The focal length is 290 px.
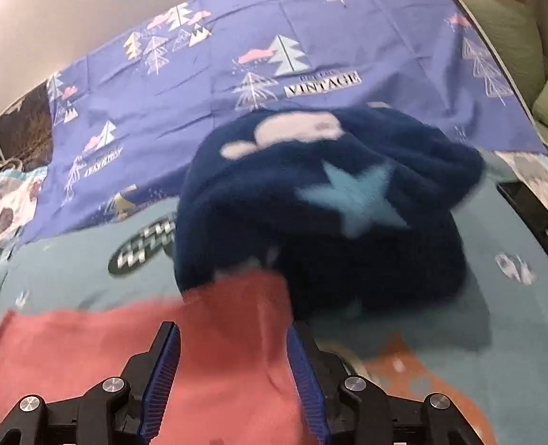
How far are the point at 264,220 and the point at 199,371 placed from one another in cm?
10.3

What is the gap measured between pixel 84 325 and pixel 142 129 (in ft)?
1.948

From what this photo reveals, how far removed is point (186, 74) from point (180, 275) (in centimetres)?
71.7

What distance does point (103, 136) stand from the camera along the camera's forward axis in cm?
76.9

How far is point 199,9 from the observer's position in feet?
2.487

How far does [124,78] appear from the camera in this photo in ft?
2.636

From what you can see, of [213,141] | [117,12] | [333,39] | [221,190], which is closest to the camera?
[221,190]

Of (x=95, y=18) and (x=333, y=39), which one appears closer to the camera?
(x=333, y=39)

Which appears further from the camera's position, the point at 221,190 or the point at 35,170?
the point at 35,170

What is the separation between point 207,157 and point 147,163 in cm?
42.5

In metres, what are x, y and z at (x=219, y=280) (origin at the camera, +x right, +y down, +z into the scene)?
(-0.031, 0.033, 0.163)

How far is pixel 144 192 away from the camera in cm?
51.8

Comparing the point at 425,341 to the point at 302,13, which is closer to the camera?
the point at 425,341

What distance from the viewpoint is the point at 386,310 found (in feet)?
0.578

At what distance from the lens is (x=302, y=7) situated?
2.174 feet

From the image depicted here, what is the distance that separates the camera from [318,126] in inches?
7.97

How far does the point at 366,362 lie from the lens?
155 mm

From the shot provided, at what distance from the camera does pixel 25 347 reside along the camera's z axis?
0.202 meters

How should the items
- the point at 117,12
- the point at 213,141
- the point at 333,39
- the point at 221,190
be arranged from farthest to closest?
the point at 117,12 > the point at 333,39 > the point at 213,141 > the point at 221,190

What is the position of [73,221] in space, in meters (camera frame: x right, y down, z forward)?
(-0.457, -0.012, 0.563)

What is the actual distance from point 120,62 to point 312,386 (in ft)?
3.602

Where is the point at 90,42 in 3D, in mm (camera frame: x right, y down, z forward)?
(-695, -762, 853)

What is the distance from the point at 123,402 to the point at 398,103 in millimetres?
615
